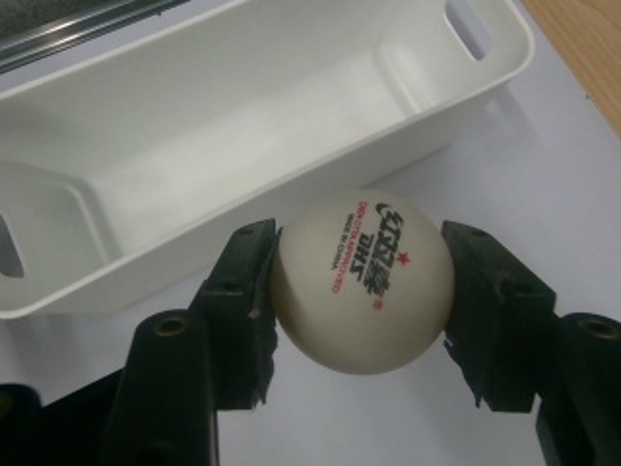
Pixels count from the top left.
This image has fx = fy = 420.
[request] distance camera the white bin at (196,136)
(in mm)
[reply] 287
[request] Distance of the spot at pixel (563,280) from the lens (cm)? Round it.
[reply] 27
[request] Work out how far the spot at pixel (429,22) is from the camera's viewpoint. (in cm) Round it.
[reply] 26
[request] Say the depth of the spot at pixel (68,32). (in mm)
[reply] 1058
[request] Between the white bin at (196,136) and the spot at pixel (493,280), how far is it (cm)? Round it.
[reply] 25
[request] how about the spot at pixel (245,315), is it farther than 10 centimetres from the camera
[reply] No.
